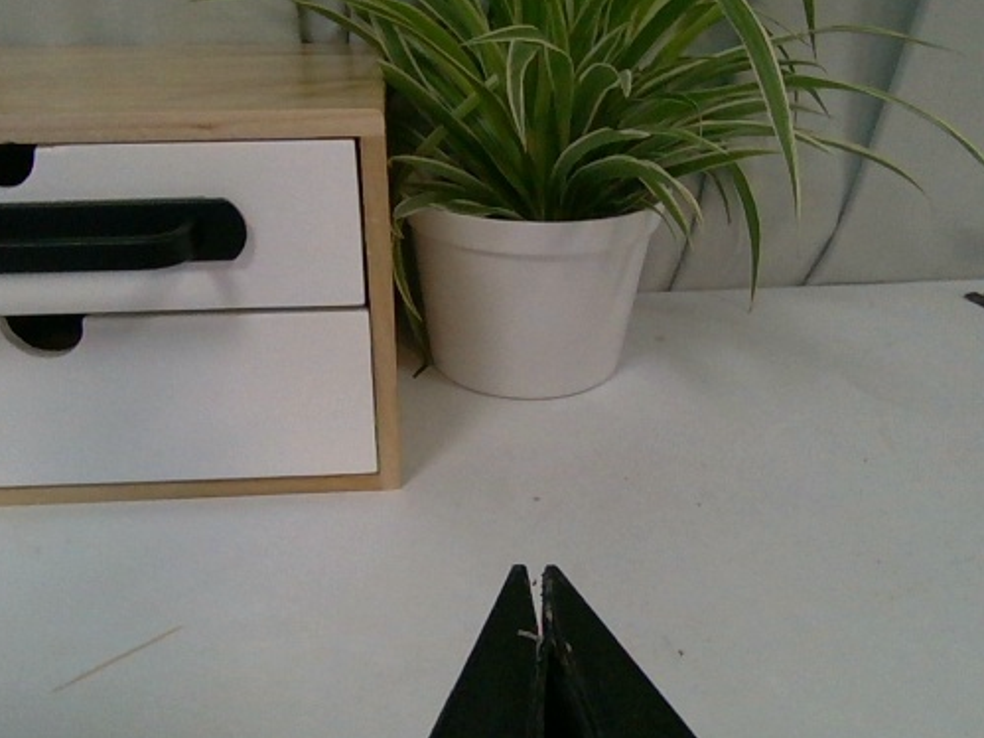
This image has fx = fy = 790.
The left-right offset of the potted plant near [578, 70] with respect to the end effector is 2.3 inches right.
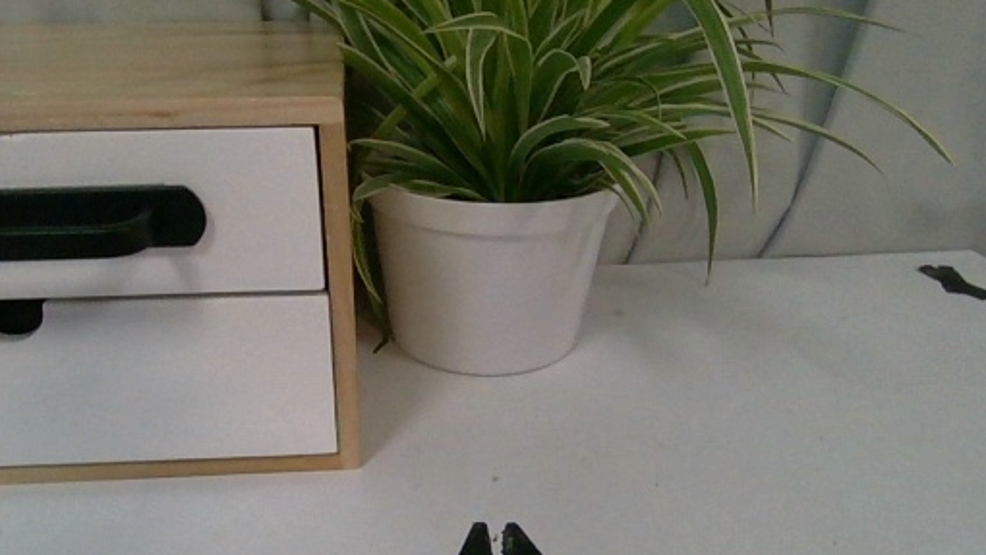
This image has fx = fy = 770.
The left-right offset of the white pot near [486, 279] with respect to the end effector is 1.5 inches right.
